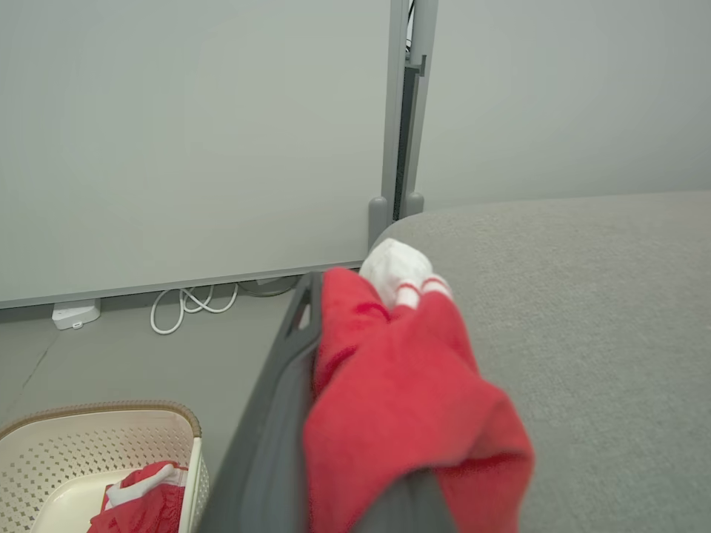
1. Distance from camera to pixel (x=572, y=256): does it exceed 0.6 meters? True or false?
false
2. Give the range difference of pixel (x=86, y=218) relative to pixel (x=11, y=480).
It's 0.219 meters farther away.
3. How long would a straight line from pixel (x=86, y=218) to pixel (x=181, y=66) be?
Roughly 0.350 meters in a straight line.
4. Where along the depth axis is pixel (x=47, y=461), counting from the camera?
Maybe 0.469 meters.
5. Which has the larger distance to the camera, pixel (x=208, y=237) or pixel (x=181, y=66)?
Pixel (x=208, y=237) is the farther one.
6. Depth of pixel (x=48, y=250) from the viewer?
Estimated at 0.674 meters.
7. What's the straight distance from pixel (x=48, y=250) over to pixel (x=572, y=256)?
About 0.890 meters, straight-line.
